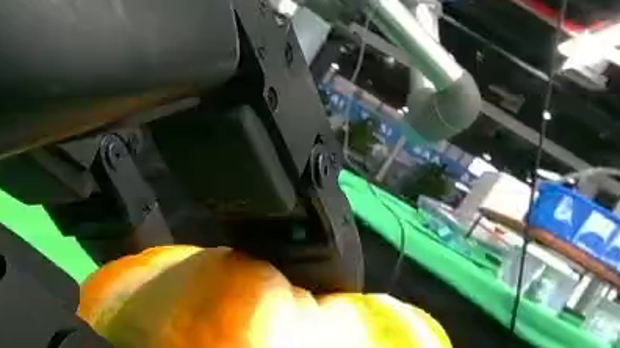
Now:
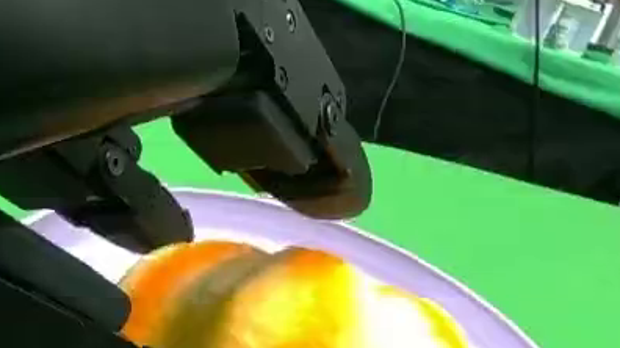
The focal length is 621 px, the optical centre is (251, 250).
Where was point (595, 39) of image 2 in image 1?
[572, 305]
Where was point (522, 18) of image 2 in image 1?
[508, 268]
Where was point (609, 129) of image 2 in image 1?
out of view
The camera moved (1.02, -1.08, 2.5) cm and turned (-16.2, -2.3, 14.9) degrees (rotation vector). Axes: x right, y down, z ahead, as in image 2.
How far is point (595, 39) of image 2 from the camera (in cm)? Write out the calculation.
In image 1: (572, 305)
Lens distortion: small
With the camera's turn undone = (572, 305) rotated by (16.2, 2.3, -14.9) degrees = (596, 35)
Parallax in y = 35 - 39 = -4 px, too small to triangulate
Estimated depth: about 81.5 cm
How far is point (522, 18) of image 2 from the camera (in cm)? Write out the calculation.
In image 1: (508, 268)
Lens distortion: small
With the camera's turn undone = (508, 268) rotated by (16.2, 2.3, -14.9) degrees = (523, 13)
Parallax in y = 13 - 18 = -5 px, too small to triangulate
Estimated depth: about 78.8 cm
